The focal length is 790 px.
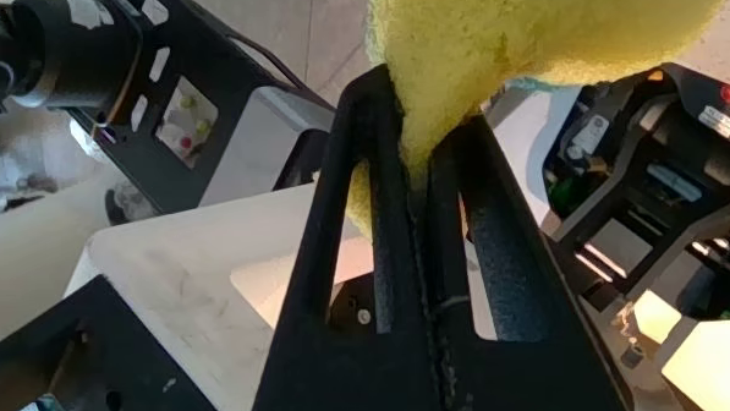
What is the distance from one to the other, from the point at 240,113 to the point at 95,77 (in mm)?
122

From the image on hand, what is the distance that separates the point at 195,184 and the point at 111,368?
315 mm

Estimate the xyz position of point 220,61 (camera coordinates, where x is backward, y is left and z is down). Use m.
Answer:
(-0.577, 0.108, -0.107)

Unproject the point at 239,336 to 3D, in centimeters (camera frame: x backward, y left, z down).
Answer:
(-31.6, 5.0, 5.1)

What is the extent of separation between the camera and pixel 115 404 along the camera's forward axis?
29.0 centimetres

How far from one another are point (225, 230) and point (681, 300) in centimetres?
94.5

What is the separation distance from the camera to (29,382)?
0.30 metres

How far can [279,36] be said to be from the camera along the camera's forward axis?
178.5 cm

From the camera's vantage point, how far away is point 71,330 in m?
0.30

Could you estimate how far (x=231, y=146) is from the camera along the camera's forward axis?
568 millimetres

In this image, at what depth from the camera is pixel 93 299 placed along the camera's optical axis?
30.3 centimetres

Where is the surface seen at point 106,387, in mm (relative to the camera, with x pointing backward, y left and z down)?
(-287, 93, 65)

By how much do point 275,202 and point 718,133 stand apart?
2.549 feet

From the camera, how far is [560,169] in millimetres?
1144

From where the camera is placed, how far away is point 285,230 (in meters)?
0.39

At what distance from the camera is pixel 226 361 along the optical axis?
0.30m
